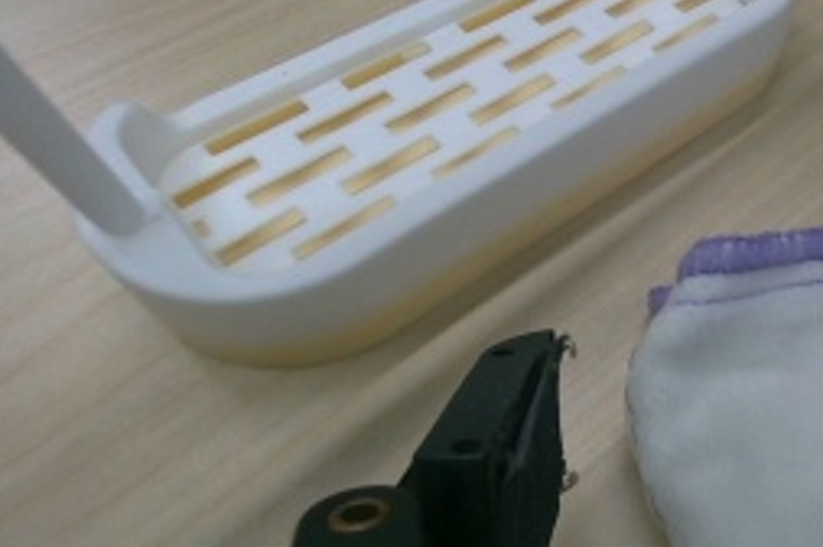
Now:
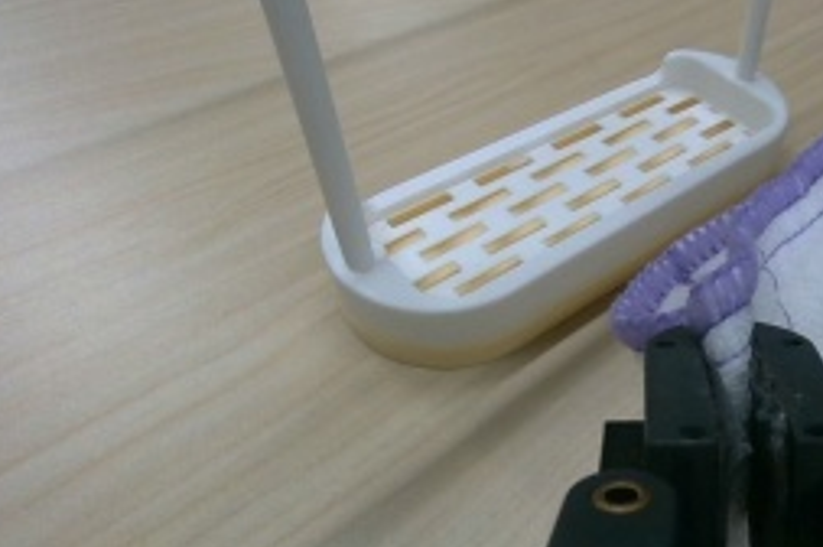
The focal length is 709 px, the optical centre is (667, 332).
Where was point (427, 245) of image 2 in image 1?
[261, 183]
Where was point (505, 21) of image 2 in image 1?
out of view
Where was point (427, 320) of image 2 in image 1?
[227, 311]
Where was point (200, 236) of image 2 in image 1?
out of view
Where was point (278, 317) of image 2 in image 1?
[52, 290]
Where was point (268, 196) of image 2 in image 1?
[60, 106]
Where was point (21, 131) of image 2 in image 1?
out of view
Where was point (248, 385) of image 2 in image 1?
out of view
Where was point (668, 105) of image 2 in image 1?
out of view
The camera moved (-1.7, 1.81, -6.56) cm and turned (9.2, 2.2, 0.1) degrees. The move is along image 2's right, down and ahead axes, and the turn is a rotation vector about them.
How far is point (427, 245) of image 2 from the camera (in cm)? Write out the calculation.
In image 1: (261, 183)
Lens distortion: small
Without the rotation = (261, 183) rotated by (-9.2, -2.2, -0.1) degrees = (233, 298)
Disparity in x = 233 − 427 = -194 px
Pixels from centre = 233 − 667 = -434 px
Depth = (focal length × move right − pixels from centre × move ahead) ÷ disparity = (709 × (-1.7) − (-434) × (-6.56)) ÷ (-194) = (-1205.3 − 2847.04) ÷ (-194) = -4052.34 ÷ (-194) = 20.9 cm
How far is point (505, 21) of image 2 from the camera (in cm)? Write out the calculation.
In image 1: out of view, so can't triangulate
Depth by eye ≈ 31.6 cm
